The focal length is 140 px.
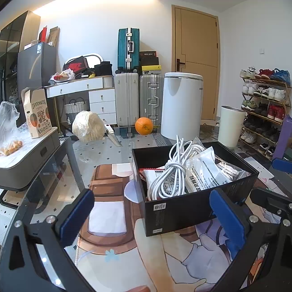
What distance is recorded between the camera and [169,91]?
41.1 centimetres

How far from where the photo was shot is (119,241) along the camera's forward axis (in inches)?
5.79

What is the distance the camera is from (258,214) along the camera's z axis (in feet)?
0.52

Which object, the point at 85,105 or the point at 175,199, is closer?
the point at 175,199

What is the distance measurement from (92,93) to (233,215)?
1.83 m

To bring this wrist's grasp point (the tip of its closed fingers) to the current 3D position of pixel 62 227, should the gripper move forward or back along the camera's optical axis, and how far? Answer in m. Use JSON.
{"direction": "back", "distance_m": 0.073}

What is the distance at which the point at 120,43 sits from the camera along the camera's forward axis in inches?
53.44

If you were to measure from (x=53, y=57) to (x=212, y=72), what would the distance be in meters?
2.73

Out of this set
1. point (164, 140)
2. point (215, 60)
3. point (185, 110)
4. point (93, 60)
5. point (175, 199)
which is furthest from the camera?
point (215, 60)

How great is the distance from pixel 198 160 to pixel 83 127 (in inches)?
13.85

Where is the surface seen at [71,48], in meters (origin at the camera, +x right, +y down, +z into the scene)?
(-1.212, -1.569, 1.549)

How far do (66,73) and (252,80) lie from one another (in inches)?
93.72

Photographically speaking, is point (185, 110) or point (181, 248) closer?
point (181, 248)

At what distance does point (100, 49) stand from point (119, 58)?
565 mm

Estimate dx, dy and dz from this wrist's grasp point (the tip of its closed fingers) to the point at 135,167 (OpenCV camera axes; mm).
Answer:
(-21, -8, 59)

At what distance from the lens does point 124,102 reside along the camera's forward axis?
1667 millimetres

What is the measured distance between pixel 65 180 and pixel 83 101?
71.45 inches

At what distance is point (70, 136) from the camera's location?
49.7 cm

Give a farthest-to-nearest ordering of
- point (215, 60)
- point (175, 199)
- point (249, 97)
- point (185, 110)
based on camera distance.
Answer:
point (215, 60)
point (249, 97)
point (185, 110)
point (175, 199)

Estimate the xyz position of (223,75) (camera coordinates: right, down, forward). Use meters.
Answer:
(1.378, -1.283, 1.948)

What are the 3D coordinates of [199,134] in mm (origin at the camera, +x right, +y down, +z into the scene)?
(208, -47, 510)

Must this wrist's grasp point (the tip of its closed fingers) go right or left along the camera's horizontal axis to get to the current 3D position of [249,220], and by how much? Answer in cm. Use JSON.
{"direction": "right", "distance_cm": 5.5}

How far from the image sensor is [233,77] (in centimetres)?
172.9

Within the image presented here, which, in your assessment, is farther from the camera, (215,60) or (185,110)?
(215,60)

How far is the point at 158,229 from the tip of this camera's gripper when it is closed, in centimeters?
6.9

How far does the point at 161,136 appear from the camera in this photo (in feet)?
1.61

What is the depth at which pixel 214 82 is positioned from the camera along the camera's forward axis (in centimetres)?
211.9
